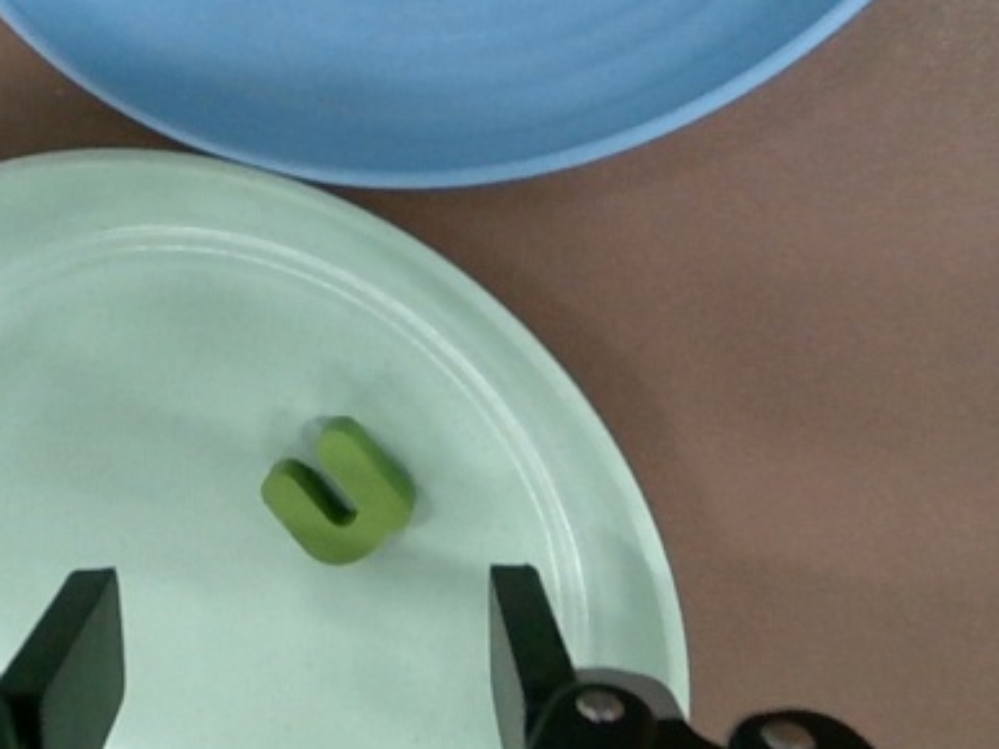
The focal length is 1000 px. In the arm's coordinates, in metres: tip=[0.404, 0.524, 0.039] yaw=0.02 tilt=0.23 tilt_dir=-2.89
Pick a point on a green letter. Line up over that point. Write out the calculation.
Green letter: pixel (367, 504)
Going straight down, the gripper lands at: (351, 518)
Gap right in the image ~ 0.004 m
Gap up in the image ~ 0.003 m
Image right, in the arm's axes = (cos(yaw), sin(yaw)) = (cos(0.02), sin(0.02)) = (1.000, 0.020)
Image up, in the arm's axes = (-sin(yaw), cos(yaw)) = (-0.020, 1.000)
Move = gap right * image right + gap up * image up = 0.004 * (1.000, 0.020) + 0.003 * (-0.020, 1.000) = (0.004, 0.003) m
Target = tip + move = (0.404, 0.524) + (0.004, 0.003) = (0.408, 0.527) m
Distance to move = sqrt(0.004**2 + 0.003**2) = 0.005 m
Already lined up (within 0.02 m)? 0.005 < 0.02, so yes
